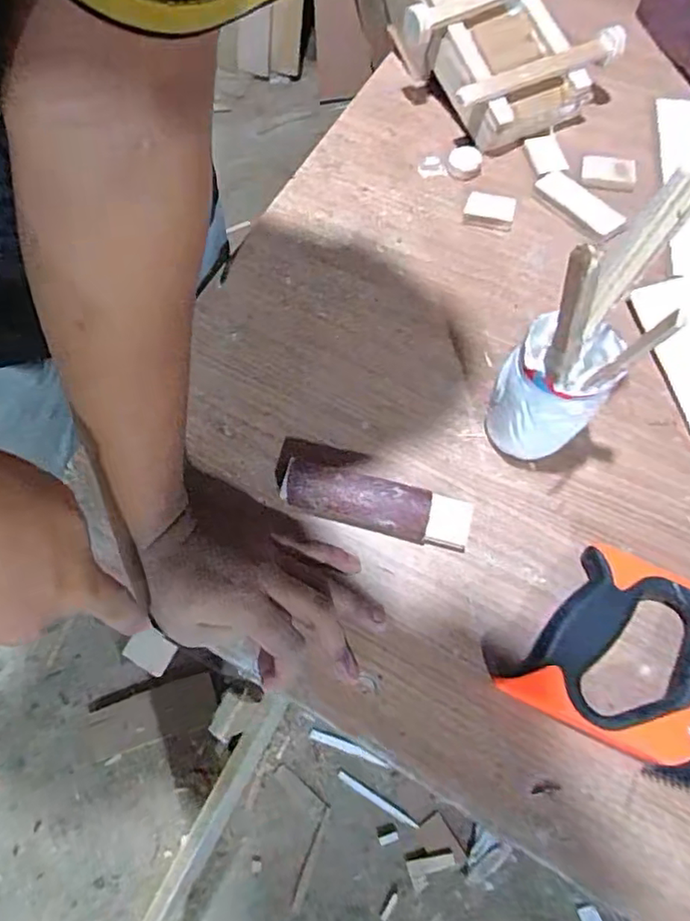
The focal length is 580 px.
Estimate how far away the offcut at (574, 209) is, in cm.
50.4
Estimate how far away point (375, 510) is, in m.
0.397
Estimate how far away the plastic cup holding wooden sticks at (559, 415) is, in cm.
39.3
